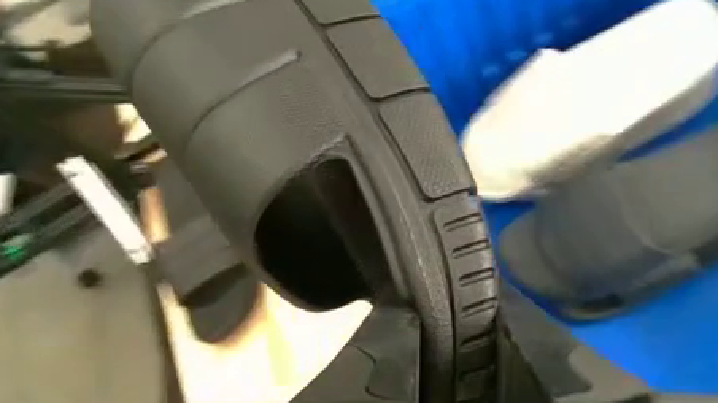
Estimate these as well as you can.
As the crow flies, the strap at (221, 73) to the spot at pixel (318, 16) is 2.2cm.
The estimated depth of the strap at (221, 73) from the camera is 10.6cm.
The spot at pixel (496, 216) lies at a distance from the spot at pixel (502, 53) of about 16.6cm.
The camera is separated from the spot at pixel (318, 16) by 10.4cm.
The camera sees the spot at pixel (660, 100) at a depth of 41.5cm.
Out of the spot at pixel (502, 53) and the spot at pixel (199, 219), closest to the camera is the spot at pixel (502, 53).
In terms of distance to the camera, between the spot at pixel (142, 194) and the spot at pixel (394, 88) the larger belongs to the spot at pixel (142, 194).
